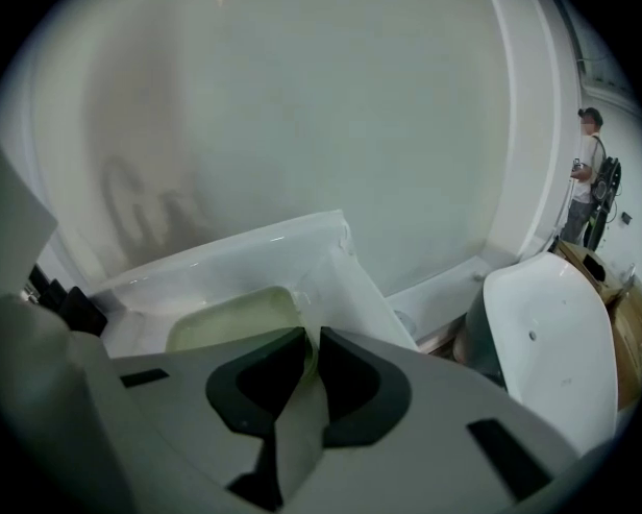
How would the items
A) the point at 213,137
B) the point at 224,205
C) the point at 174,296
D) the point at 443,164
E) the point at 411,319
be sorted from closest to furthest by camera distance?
the point at 174,296, the point at 213,137, the point at 224,205, the point at 443,164, the point at 411,319

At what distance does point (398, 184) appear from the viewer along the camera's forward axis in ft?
0.96

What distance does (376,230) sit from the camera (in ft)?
1.11

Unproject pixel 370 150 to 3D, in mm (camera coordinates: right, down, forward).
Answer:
(90, -191, 243)

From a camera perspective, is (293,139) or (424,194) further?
(424,194)

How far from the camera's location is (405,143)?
24.6 centimetres

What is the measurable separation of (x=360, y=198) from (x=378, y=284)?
25.5 centimetres

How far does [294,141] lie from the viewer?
0.21 m

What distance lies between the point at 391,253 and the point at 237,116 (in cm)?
42.8

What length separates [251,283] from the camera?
14.2cm

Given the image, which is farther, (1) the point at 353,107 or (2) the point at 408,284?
(2) the point at 408,284

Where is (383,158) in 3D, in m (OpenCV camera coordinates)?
(0.119, -0.185, 0.257)

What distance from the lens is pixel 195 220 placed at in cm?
22.9

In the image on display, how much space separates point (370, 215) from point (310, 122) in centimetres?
20.7

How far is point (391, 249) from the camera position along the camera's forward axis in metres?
0.38

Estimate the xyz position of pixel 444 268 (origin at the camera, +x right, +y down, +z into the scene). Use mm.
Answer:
(477, 47, 520)

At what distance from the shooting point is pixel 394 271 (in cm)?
42.7

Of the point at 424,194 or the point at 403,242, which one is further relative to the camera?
the point at 403,242

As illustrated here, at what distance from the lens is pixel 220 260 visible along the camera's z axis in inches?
5.34

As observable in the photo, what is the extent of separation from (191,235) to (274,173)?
7.50 inches

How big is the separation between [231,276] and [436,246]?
54.3 cm

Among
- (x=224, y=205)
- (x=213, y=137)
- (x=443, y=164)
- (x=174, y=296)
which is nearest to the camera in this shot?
(x=174, y=296)

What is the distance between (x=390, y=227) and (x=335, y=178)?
17.6 cm
